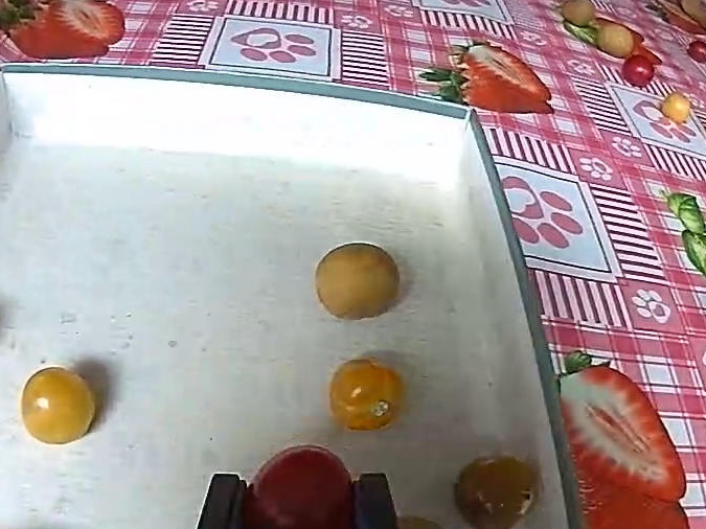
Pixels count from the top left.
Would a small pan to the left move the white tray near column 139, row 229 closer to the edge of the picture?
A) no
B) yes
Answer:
A
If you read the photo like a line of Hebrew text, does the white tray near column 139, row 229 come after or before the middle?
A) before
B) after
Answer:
B
